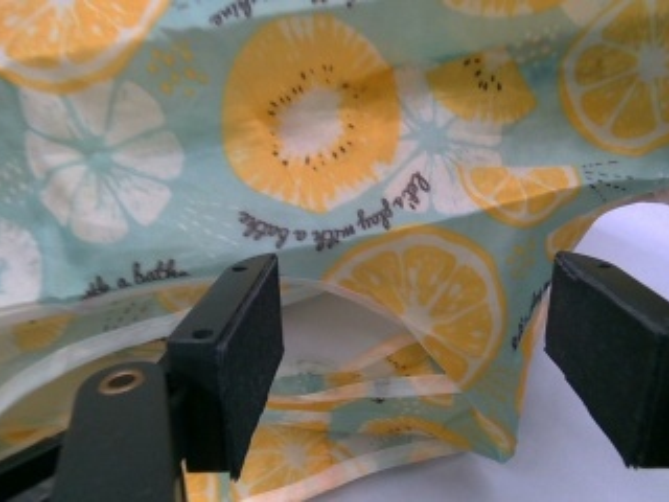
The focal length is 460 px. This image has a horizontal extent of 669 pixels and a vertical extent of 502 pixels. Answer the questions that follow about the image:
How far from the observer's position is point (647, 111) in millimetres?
122

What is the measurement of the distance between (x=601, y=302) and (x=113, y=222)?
118 millimetres

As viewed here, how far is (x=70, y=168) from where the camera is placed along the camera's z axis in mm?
127

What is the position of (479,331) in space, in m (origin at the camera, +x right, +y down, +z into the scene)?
(0.046, 0.025, 0.139)

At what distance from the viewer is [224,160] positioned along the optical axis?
12.8 cm

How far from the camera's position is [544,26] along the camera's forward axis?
113mm

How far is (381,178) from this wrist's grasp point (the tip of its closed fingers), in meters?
0.031

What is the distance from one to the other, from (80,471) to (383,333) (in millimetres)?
163

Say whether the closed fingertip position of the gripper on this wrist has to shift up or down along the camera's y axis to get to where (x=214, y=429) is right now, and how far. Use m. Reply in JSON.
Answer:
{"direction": "down", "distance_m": 0.021}

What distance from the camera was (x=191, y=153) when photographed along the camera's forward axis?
0.128m

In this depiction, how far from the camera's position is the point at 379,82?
123 millimetres

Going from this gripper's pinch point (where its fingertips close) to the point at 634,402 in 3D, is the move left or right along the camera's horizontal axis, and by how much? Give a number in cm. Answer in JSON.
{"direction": "right", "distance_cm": 3.0}

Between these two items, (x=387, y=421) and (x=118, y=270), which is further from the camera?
(x=387, y=421)

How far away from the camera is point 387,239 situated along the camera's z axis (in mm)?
126

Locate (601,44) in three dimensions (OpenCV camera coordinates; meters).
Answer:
(0.071, -0.055, 0.115)

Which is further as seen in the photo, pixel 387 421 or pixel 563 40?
pixel 387 421

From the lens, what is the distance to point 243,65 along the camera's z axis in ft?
0.392

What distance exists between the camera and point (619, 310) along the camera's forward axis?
0.073 meters

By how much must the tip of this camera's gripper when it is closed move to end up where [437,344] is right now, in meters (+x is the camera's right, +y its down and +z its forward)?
(0.014, 0.023, 0.031)

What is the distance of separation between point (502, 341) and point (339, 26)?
0.340 feet

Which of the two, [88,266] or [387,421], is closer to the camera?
[88,266]

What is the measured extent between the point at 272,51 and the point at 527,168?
0.252 ft

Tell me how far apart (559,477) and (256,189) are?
14.9cm

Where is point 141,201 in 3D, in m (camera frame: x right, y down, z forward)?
(-0.051, -0.013, 0.127)
